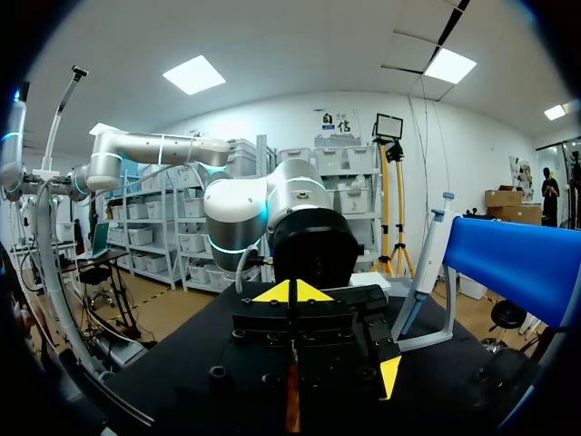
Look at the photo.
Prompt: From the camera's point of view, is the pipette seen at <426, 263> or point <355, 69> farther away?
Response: Point <355, 69>

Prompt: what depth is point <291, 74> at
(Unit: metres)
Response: Roughly 1.892 m

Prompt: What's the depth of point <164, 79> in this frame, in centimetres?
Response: Roughly 148.6 cm

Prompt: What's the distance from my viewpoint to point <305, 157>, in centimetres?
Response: Roughly 178.5 cm

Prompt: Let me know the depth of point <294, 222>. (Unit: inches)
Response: Roughly 5.5 in

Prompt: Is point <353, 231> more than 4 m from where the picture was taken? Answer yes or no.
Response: No

